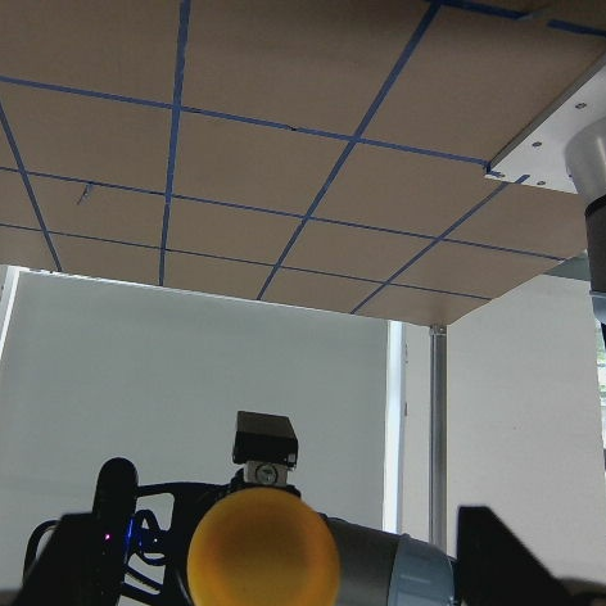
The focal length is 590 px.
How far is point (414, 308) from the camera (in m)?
1.419
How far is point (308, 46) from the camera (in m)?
0.642
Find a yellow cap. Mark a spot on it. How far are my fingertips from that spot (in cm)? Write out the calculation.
Where the fingertips would meet: pixel (272, 527), depth ≈ 16.0 cm
Yellow cap: pixel (263, 557), depth ≈ 16.7 cm
Forward = object depth − fingertip depth = 16.7 − 16.0 = 0.7 cm
Right of the fingertips ≈ -0.2 cm
Down from the fingertips ≈ 1.1 cm
Distance = √(forward² + right² + down²) = √(0.7² + (-0.2)² + 1.1²) = 1.3 cm
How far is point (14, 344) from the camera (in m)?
2.464
